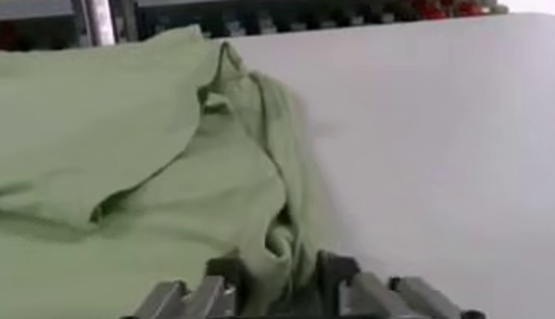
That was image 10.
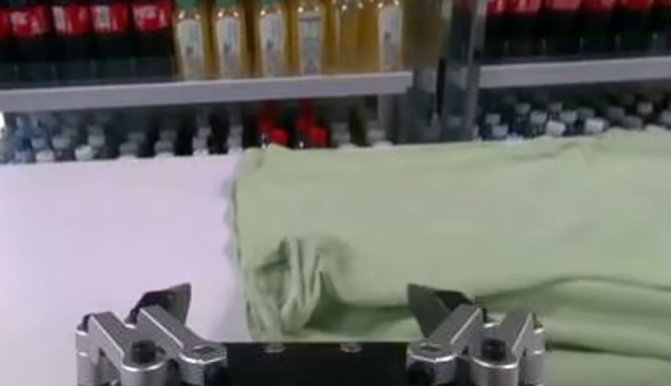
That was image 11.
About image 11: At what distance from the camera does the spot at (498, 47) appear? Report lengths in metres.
1.043
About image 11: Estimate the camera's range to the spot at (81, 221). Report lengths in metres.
0.357
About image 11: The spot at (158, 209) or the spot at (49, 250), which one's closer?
spot at (49, 250)
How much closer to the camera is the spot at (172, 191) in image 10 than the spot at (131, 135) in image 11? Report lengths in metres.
0.828
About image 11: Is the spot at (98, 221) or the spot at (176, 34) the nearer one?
spot at (98, 221)
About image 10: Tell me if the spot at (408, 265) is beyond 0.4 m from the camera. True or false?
false
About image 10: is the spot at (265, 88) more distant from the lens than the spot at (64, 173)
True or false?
true
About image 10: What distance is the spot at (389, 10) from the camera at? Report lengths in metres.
1.247
